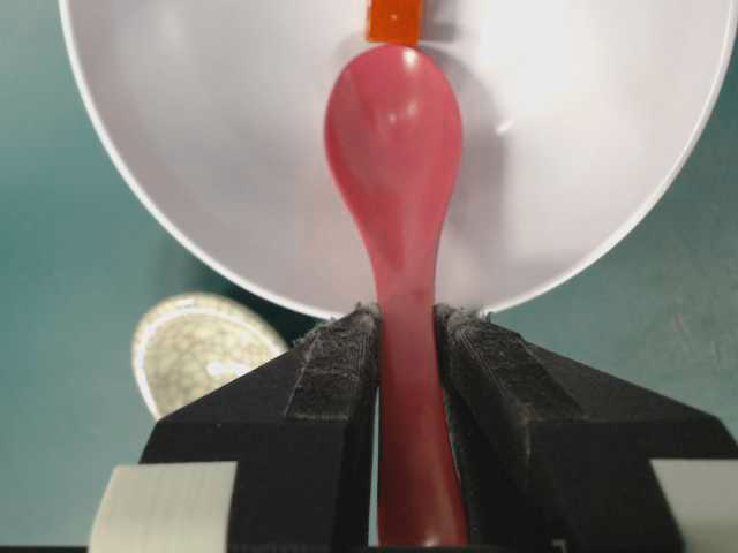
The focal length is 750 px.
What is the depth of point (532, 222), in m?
0.195
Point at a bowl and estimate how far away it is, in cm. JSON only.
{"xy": [599, 173], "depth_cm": 18.5}
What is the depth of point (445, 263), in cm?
20.4
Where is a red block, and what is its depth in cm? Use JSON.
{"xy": [397, 20], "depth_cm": 20.4}
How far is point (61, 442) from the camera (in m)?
0.348
